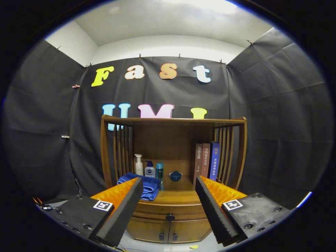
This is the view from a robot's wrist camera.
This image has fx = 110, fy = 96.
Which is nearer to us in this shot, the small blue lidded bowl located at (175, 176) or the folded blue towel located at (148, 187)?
folded blue towel

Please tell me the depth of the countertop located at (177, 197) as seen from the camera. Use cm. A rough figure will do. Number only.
41

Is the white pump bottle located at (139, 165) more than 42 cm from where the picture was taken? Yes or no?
Yes.

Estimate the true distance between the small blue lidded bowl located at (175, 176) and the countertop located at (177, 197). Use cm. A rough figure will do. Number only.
18

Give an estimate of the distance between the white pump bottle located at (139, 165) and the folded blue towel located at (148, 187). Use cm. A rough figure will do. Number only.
20

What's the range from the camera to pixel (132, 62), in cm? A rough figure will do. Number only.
120

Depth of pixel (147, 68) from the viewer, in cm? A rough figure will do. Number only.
117

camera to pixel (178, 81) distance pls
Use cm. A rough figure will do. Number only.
115

